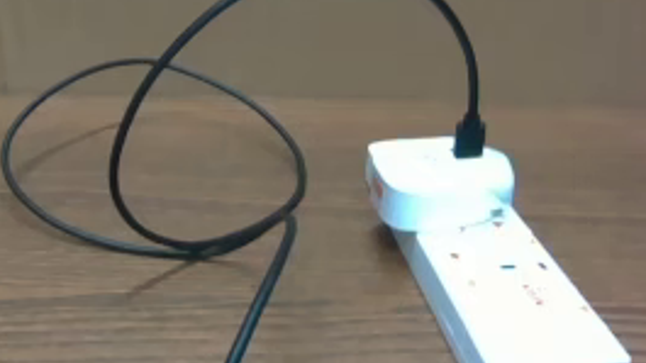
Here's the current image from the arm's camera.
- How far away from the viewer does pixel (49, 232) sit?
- About 17.5 in
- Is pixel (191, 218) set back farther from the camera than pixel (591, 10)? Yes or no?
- No
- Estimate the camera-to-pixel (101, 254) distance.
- About 16.9 in
